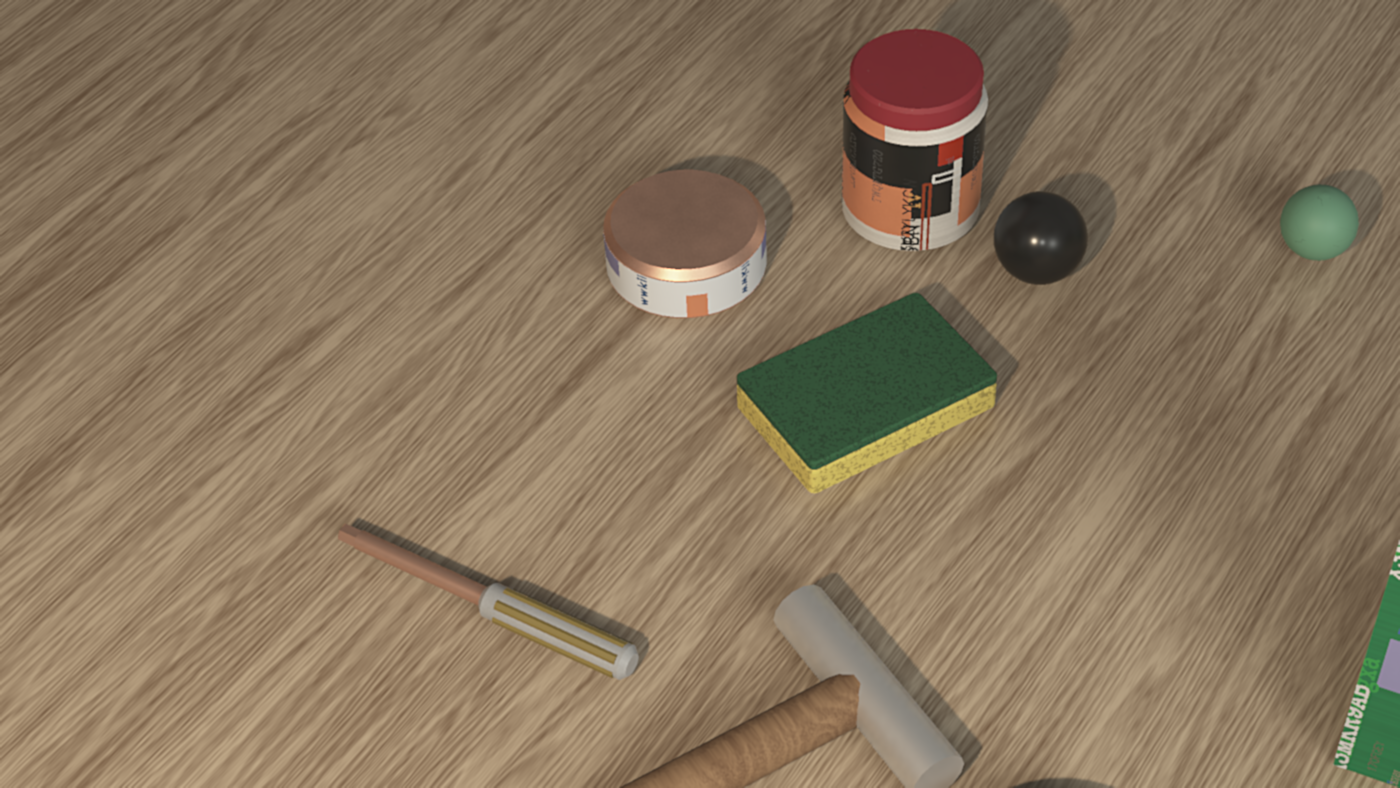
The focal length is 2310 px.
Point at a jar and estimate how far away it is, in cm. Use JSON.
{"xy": [913, 139], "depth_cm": 116.9}
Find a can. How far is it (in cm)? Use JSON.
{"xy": [685, 243], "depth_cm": 118.9}
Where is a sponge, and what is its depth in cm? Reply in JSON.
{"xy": [865, 391], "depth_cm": 112.9}
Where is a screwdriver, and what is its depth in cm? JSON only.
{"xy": [511, 609], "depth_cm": 105.3}
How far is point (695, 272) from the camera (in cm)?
117.6
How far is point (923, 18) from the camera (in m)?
1.366
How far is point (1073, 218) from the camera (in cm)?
118.1
